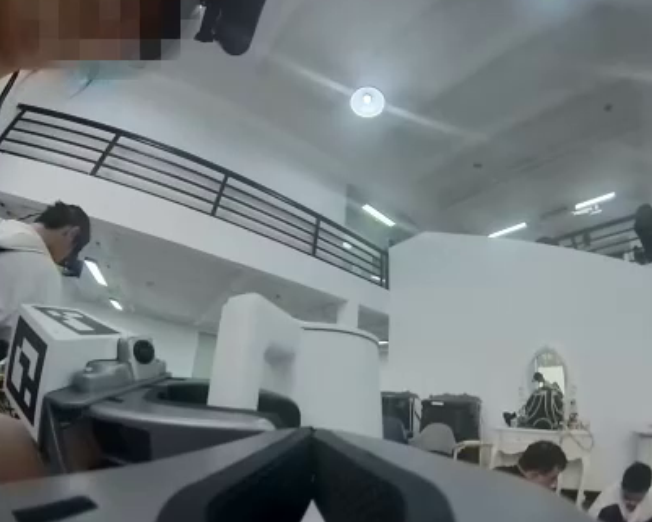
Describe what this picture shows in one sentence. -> A low, upward-tilted view from a gripper shows a white container with a handle in a large indoor space, with several people and an upper walkway around it.
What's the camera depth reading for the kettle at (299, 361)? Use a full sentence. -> From the lens, the kettle at (299, 361) is about 0.20 meters away.
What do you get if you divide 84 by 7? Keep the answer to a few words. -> It's 12
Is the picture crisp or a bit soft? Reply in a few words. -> A bit soft and hazy
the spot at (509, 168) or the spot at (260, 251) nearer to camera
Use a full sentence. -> Weighing the spot at (509, 168) against the spot at (260, 251) for camera distance, the nearer is the spot at (260, 251).
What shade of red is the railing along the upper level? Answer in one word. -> Black
